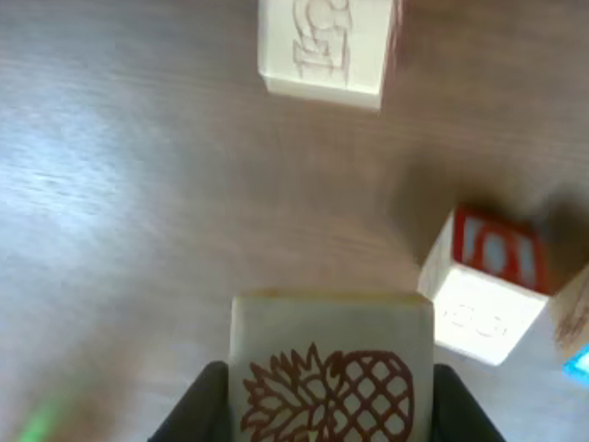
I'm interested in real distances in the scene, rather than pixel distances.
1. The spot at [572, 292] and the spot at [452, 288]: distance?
49 mm.
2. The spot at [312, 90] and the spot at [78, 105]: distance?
95 mm.
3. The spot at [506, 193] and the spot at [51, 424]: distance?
287 mm.
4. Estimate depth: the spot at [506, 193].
166 mm.
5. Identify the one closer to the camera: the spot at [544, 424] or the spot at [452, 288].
The spot at [452, 288].
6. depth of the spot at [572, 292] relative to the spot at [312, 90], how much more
30 mm.
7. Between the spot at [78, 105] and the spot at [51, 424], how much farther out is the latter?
134 mm.
